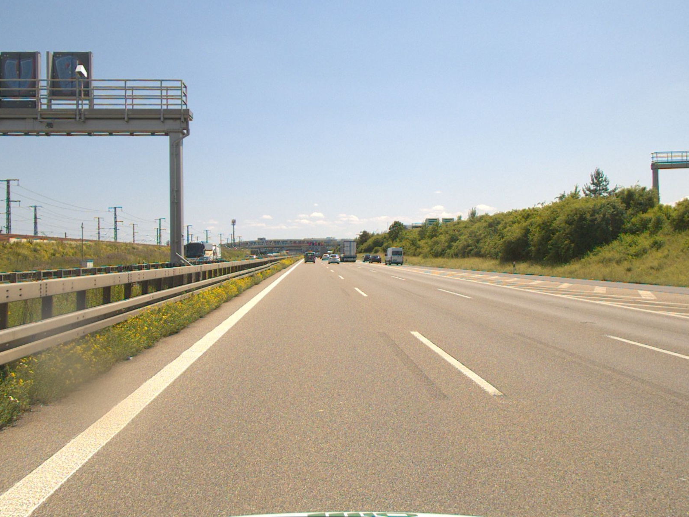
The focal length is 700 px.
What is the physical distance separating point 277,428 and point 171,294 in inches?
364

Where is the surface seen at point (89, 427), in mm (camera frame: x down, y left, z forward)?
(1377, 2185, 5906)

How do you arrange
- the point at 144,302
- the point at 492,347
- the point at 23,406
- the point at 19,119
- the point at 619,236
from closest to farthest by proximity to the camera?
1. the point at 23,406
2. the point at 492,347
3. the point at 144,302
4. the point at 19,119
5. the point at 619,236

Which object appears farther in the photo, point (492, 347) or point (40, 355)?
point (492, 347)

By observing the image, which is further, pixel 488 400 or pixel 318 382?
pixel 318 382

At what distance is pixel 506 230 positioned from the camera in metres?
77.2

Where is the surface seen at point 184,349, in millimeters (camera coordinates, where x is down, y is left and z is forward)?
(1340, 2480, 10717)

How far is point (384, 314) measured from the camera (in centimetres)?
1707

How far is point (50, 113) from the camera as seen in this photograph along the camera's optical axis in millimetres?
23934

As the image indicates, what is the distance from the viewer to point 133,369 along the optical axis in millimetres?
8856

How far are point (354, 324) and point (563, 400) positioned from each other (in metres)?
7.72

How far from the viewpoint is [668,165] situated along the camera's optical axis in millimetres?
71566

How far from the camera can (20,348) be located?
22.8ft

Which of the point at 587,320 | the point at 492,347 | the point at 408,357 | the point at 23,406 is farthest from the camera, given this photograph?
the point at 587,320

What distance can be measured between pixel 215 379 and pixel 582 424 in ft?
13.7

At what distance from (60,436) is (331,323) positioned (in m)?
9.65

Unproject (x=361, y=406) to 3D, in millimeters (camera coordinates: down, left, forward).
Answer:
(1394, -164, 6914)

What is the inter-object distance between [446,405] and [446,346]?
14.5 ft

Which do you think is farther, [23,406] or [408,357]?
[408,357]

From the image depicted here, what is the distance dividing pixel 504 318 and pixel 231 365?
880 cm

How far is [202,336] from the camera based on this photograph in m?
12.3

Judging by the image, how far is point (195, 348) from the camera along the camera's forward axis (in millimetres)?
10792

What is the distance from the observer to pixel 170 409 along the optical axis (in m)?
6.69
